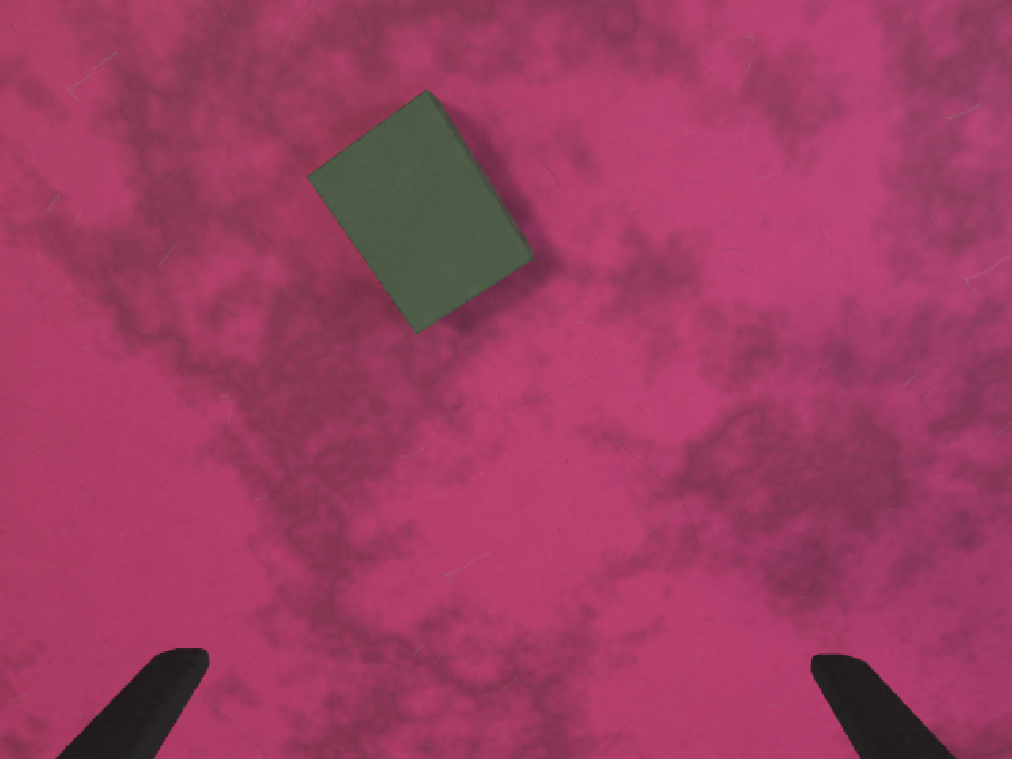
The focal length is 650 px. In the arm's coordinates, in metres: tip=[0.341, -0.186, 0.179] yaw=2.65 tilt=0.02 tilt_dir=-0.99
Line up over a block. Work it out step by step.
Block: at (422, 212)
Spot straight below the gripper: (522, 337)
Gap right in the picture: about -0.036 m
Gap up in the picture: about 0.055 m
Picture right, in the arm's axes = (cos(yaw), sin(yaw)) = (cos(2.65), sin(2.65)) = (-0.882, 0.472)
Picture up, in the arm's axes = (-sin(yaw), cos(yaw)) = (-0.472, -0.882)
Move = gap right * picture right + gap up * picture up = -0.036 * (-0.882, 0.472) + 0.055 * (-0.472, -0.882) = (0.006, -0.066) m
New position = tip + move = (0.341, -0.186) + (0.006, -0.066) = (0.347, -0.252) m
Length of the move = sqrt(0.006^2 + (-0.066)^2) = 0.066 m
Lined up to begin with (within 0.02 m)? 0.066 >= 0.02, so no
